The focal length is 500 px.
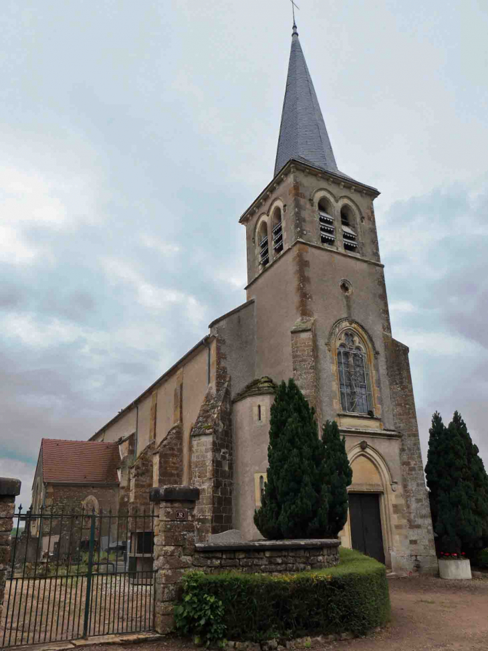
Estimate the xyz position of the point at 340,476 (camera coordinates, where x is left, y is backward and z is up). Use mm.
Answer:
(-2648, -13734, -4141)

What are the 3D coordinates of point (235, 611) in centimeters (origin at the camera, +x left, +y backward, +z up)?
(13, -779, -444)

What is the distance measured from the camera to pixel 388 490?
55.2 feet

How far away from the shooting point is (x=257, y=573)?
8.47 m

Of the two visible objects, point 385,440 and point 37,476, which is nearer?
point 385,440

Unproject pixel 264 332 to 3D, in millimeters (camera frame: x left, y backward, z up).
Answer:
(-774, -19031, -254)

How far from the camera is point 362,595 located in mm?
8812

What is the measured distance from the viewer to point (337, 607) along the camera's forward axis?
27.8 feet

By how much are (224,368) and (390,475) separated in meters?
6.75

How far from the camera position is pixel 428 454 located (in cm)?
1797

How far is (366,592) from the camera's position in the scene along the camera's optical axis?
8883 millimetres

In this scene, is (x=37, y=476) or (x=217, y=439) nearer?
(x=217, y=439)

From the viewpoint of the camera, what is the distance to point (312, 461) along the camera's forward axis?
13797mm

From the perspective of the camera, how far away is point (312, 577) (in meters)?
8.45

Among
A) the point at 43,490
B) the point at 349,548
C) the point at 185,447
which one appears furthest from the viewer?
the point at 43,490

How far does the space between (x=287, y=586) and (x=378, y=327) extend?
41.9 feet

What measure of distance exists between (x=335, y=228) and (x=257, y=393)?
7895mm

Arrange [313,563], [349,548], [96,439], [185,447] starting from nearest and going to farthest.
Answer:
[313,563] < [349,548] < [185,447] < [96,439]

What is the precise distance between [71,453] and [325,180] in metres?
20.7

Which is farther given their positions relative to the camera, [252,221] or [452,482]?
[252,221]

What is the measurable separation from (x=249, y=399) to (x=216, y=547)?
8354 millimetres

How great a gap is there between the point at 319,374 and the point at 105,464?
56.3 ft

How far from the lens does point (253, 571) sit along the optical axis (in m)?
8.72
